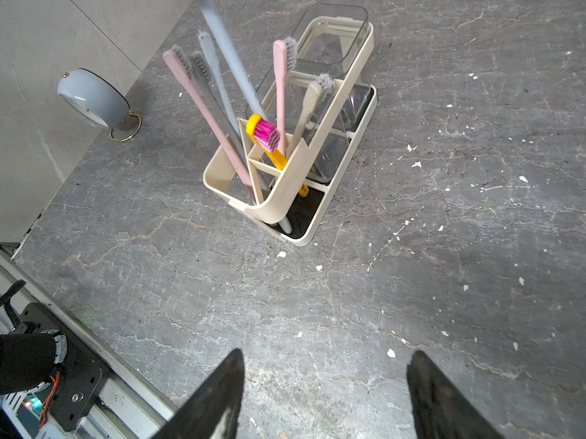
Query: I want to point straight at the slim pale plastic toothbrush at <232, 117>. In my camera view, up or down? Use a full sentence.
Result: In the gripper's camera frame, the direction toward the slim pale plastic toothbrush at <232, 117> is up.
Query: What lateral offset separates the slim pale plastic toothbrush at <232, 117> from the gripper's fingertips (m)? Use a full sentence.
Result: The side offset from the fingertips to the slim pale plastic toothbrush at <232, 117> works out to 0.095 m to the left.
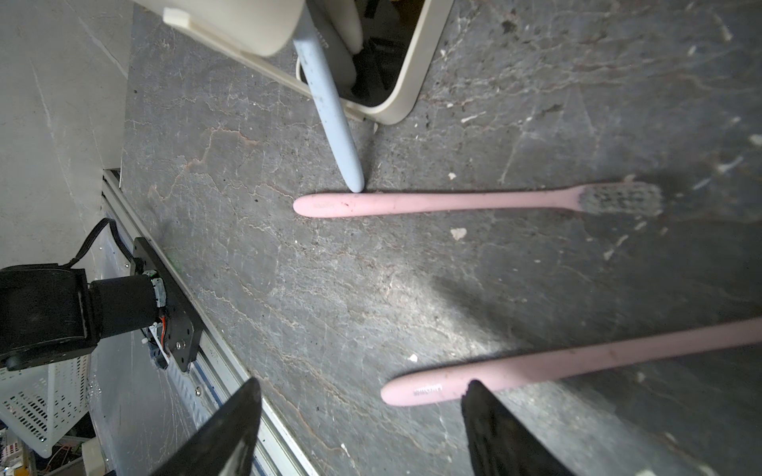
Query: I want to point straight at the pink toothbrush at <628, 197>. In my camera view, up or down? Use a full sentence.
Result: In the gripper's camera frame, the direction toward the pink toothbrush at <628, 197> is up.
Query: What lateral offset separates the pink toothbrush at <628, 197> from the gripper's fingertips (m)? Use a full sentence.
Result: The side offset from the fingertips to the pink toothbrush at <628, 197> works out to 0.096 m to the right.
